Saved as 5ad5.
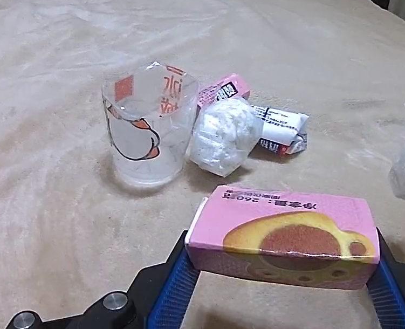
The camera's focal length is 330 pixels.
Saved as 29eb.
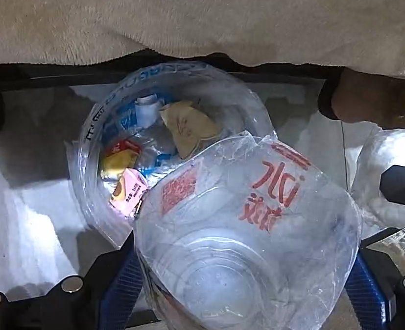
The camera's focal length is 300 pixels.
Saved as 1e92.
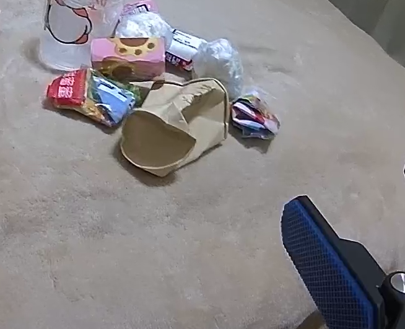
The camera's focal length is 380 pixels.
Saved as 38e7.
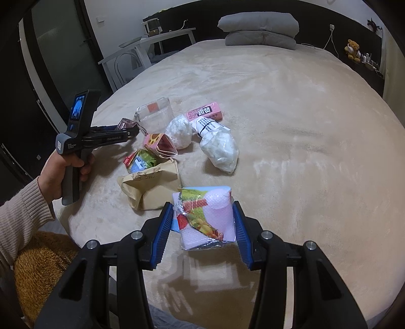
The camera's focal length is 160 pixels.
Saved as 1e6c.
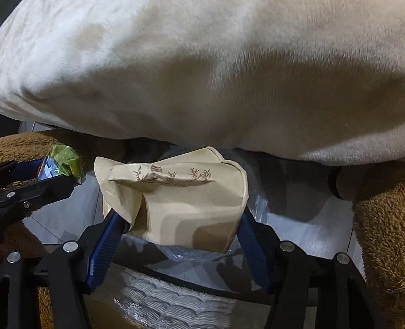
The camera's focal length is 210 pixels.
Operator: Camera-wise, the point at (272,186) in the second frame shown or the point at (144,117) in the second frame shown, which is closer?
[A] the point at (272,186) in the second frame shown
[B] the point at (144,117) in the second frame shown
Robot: A
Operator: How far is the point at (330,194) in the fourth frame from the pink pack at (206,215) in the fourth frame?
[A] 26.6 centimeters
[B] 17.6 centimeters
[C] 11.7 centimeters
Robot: B
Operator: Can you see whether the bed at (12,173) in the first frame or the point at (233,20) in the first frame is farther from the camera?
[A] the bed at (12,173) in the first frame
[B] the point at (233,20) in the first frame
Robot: B
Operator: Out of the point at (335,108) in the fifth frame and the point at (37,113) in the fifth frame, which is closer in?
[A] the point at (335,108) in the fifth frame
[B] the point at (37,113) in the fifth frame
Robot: A
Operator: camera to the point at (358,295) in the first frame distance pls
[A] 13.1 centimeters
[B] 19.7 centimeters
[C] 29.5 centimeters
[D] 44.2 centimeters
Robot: B
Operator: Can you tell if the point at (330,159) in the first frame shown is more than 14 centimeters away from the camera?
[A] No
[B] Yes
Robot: B
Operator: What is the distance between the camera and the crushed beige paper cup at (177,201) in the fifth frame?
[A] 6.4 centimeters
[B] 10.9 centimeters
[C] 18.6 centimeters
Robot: B
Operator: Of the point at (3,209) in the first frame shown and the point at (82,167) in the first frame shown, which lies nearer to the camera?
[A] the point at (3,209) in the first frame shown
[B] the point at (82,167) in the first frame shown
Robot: A
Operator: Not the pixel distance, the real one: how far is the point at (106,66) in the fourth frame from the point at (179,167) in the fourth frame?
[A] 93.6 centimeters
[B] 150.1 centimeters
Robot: B
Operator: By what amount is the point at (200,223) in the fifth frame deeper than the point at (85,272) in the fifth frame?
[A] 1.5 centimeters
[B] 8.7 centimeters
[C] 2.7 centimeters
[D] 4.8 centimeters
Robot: D
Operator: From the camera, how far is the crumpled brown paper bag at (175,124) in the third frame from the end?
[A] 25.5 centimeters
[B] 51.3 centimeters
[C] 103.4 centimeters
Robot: A
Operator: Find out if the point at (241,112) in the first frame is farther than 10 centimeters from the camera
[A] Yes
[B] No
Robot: A
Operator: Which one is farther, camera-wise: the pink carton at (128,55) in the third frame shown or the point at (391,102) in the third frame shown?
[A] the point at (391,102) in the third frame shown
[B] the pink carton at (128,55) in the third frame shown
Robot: A
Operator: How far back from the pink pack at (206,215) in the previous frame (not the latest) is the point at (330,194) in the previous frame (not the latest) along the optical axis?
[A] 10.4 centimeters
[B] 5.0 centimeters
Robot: B
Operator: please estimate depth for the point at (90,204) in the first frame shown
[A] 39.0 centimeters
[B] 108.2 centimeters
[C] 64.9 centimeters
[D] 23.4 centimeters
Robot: D
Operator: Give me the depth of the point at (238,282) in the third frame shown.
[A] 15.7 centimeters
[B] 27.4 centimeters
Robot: B
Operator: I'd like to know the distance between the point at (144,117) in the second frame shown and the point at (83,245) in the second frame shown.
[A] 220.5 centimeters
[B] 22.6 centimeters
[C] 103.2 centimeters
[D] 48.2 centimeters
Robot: B
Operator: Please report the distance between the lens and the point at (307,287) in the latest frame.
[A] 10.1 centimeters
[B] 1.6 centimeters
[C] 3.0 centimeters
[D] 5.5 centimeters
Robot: D
